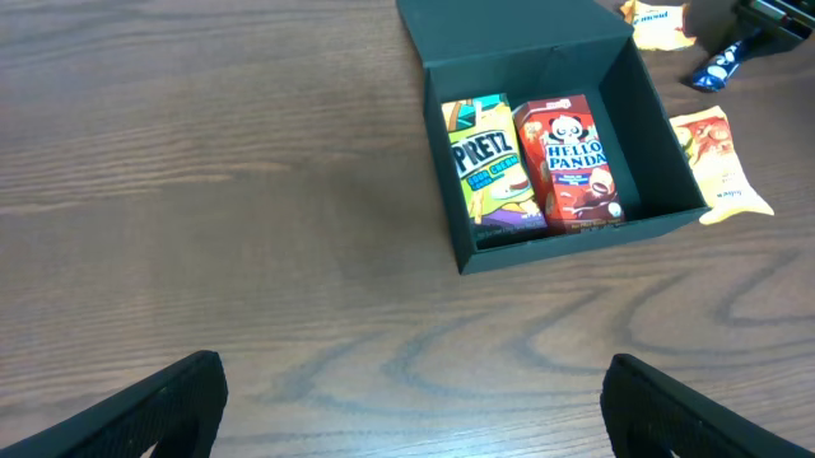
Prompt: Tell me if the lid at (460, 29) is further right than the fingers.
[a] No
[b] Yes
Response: b

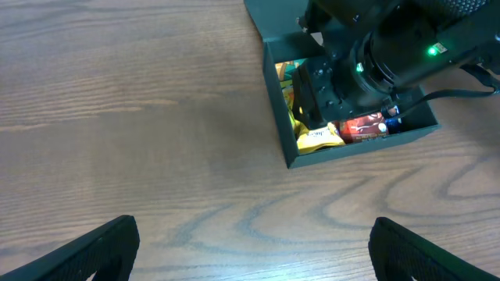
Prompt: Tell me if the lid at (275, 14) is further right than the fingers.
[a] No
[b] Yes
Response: b

